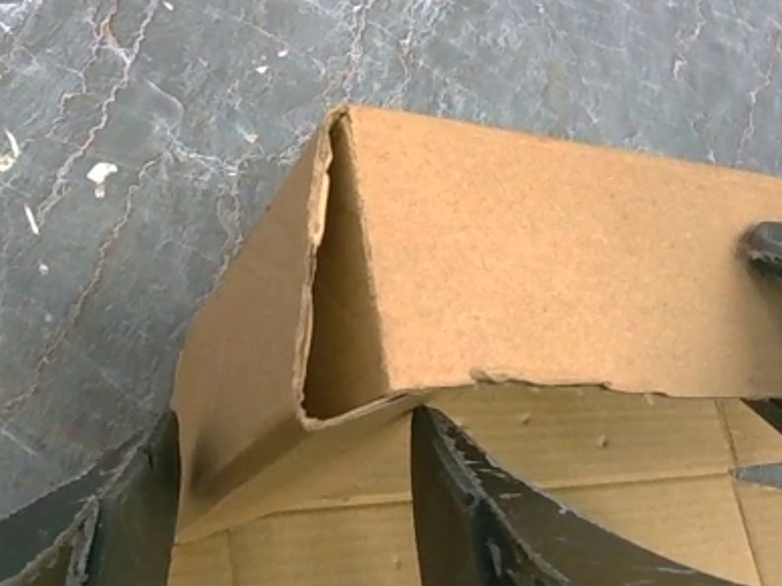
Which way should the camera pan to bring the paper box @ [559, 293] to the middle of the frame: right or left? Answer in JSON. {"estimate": "right"}
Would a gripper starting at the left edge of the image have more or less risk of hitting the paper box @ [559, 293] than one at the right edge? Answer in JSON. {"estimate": "less"}
